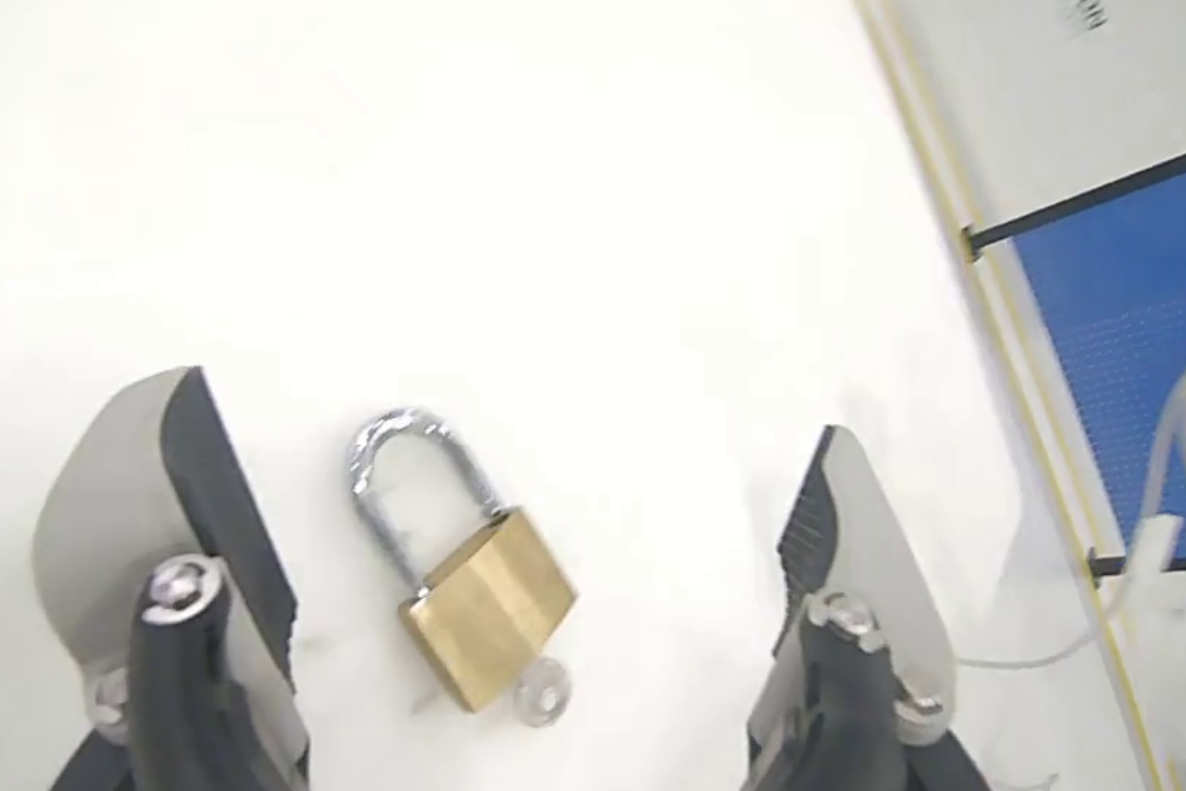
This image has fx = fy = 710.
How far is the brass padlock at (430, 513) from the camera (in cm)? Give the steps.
Actual size ≈ 7.8 cm
Opposite edges: (372, 420), (527, 668)
Size in pixels = sqrt((527 - 372)^2 + (668 - 420)^2) = 292 px
Distance = focal length * actual size / size in pixels = 710 * 7.8 / 292 = 19.0 cm
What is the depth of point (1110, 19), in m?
2.154
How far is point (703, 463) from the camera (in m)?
0.278
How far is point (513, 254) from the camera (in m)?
0.229
